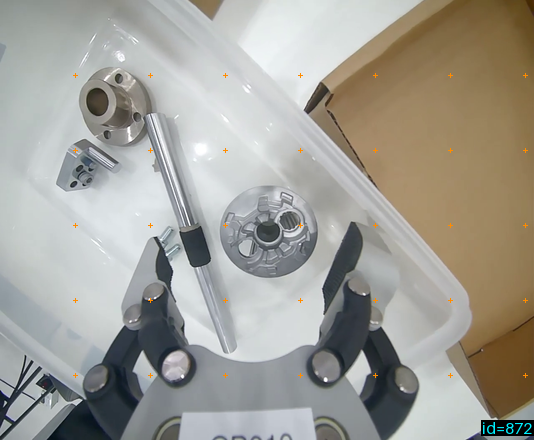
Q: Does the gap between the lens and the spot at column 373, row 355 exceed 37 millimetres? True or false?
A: True
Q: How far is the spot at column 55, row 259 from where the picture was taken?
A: Its depth is about 201 millimetres.
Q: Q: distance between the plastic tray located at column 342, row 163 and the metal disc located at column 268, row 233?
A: Estimated: 52 millimetres.
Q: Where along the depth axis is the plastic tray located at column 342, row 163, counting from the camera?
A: Roughly 92 millimetres.
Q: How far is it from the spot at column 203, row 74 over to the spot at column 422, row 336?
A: That's roughly 328 millimetres.
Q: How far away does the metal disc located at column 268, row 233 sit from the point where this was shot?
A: Depth: 111 millimetres.
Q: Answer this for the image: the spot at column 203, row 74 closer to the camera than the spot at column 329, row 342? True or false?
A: False
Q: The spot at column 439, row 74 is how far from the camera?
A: Its depth is about 138 millimetres.
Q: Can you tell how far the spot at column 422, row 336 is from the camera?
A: Roughly 203 millimetres.
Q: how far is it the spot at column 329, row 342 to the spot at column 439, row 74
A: Estimated: 201 millimetres.
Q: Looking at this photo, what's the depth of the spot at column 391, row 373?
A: 64 millimetres or so.
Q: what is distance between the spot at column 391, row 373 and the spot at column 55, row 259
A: Just about 299 millimetres.
